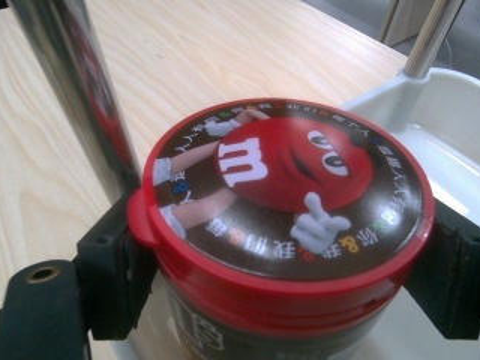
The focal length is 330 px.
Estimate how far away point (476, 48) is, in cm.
158.0
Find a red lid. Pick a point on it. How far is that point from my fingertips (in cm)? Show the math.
Where the fingertips would meet: at (268, 204), depth ~ 11.2 cm
Red lid: at (281, 206), depth ~ 6.8 cm
Forward = object depth - fingertip depth = 6.8 - 11.2 = -4.4 cm
Right of the fingertips ~ -0.1 cm
Down from the fingertips ~ -0.3 cm
Straight-line distance = sqrt(forward**2 + right**2 + down**2) = sqrt((-4.4)**2 + (-0.1)**2 + (-0.3)**2) = 4.4 cm
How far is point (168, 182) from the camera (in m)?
0.073
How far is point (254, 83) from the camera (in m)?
0.289
